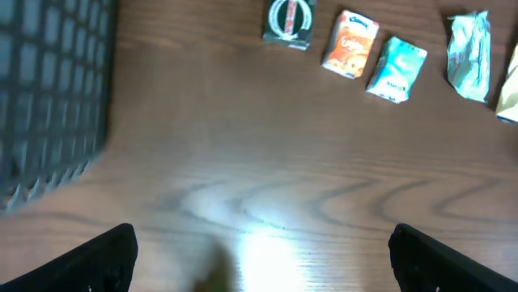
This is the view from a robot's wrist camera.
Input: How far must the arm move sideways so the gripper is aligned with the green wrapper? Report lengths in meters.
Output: right 0.280
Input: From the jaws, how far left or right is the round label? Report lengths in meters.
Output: right 0.037
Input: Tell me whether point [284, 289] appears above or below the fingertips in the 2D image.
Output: below
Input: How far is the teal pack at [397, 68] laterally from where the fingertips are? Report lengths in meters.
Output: right 0.180
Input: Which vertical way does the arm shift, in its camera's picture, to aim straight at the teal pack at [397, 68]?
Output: up
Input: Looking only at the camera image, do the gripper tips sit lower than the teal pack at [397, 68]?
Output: yes
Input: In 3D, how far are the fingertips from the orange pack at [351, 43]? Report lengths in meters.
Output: 0.321
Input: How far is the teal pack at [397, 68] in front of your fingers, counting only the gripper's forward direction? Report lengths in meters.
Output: 0.284
